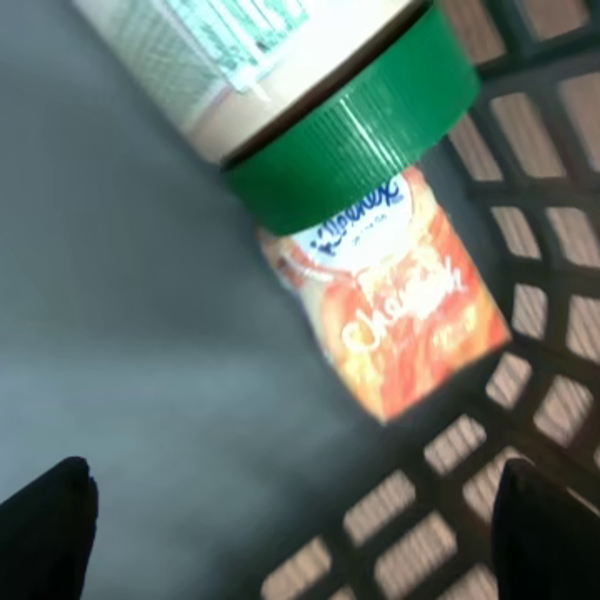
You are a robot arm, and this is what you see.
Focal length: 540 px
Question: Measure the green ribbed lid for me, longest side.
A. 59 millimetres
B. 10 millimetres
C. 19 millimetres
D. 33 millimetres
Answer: A

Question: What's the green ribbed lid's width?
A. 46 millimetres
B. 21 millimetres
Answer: B

